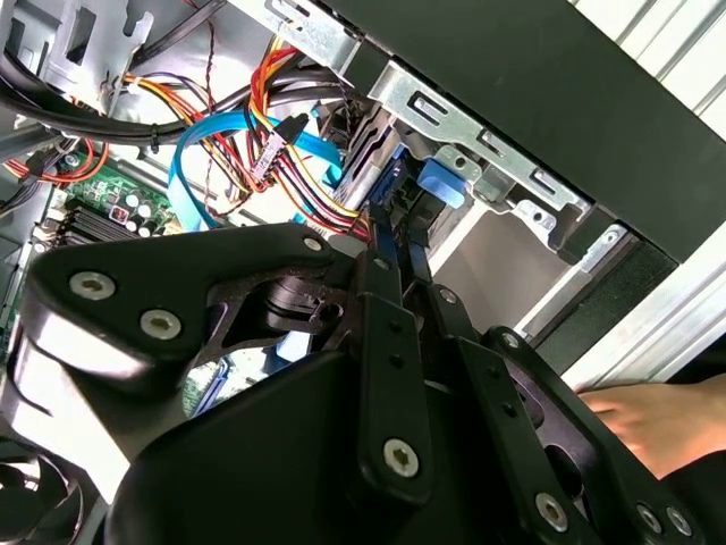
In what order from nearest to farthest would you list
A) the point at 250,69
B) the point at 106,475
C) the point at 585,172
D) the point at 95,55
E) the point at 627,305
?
the point at 106,475
the point at 585,172
the point at 627,305
the point at 95,55
the point at 250,69

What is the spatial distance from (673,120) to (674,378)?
0.39m

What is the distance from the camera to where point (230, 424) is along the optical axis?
6.7cm

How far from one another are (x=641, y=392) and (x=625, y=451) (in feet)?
1.23

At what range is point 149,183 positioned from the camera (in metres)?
0.30

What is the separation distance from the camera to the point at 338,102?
264mm

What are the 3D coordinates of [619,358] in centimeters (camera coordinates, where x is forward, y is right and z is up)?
(40.0, 23.2, -7.9)

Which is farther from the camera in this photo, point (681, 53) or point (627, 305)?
point (681, 53)

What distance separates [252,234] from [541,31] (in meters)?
0.09

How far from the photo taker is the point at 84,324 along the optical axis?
2.53 inches

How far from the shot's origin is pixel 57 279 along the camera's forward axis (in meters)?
0.07

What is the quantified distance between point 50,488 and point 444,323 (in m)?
0.37

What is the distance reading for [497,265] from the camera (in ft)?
0.80

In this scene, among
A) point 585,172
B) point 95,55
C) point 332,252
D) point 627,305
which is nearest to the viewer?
point 332,252

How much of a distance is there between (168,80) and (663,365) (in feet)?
1.52

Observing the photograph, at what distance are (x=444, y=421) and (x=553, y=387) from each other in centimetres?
3.8

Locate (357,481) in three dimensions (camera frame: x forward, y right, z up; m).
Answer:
(0.062, 0.000, -0.029)

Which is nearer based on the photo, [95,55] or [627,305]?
[627,305]

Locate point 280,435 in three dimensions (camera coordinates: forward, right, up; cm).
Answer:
(6.9, -1.2, -2.5)

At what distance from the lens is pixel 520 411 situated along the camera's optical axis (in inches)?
3.37

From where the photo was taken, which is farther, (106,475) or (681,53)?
(681,53)

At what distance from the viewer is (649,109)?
0.13 meters

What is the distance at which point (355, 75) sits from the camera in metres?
0.13
